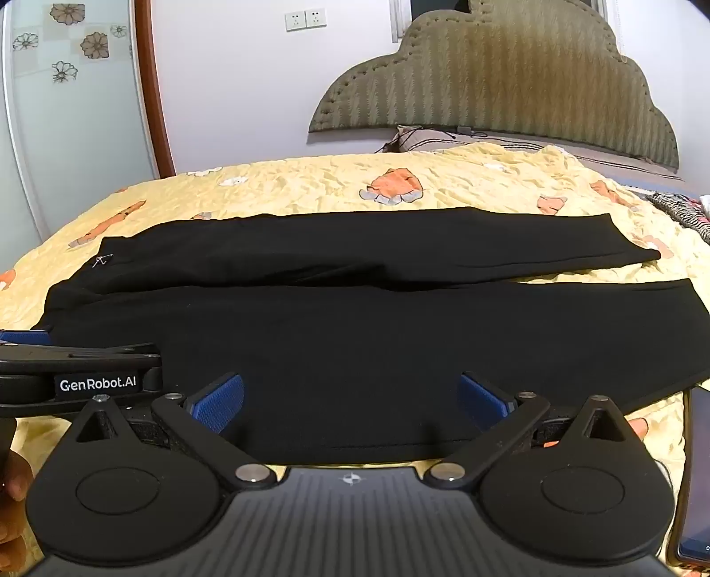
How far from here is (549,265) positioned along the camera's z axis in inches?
11.81

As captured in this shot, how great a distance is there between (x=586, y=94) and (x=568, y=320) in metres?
1.590

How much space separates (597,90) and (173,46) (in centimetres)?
203.4

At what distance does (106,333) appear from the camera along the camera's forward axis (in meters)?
0.255

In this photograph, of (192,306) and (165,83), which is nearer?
(192,306)

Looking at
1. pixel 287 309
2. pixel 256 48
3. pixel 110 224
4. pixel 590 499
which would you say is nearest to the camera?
pixel 590 499

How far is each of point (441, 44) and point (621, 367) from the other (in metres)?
1.388

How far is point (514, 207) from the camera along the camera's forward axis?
1.450 ft

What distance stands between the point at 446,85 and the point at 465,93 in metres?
0.090

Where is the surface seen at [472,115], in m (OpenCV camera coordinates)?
(0.524, -0.787, 1.217)

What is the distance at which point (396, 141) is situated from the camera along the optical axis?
121.9cm

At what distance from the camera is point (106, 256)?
0.389m

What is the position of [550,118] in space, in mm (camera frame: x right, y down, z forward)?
(923, -827, 1171)

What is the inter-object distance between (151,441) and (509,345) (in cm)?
22.7

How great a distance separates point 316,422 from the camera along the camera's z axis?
6.91 inches

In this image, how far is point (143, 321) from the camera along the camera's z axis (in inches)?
10.53

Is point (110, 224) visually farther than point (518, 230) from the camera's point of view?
Yes

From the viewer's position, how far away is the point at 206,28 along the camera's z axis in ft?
3.353

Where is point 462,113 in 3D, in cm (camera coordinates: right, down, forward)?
(47.6, -78.8, 121.5)

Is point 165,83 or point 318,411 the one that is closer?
point 318,411

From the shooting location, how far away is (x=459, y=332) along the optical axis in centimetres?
23.8

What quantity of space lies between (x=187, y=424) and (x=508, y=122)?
158.5 cm

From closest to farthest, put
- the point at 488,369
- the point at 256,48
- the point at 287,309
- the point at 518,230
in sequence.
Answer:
1. the point at 488,369
2. the point at 287,309
3. the point at 518,230
4. the point at 256,48
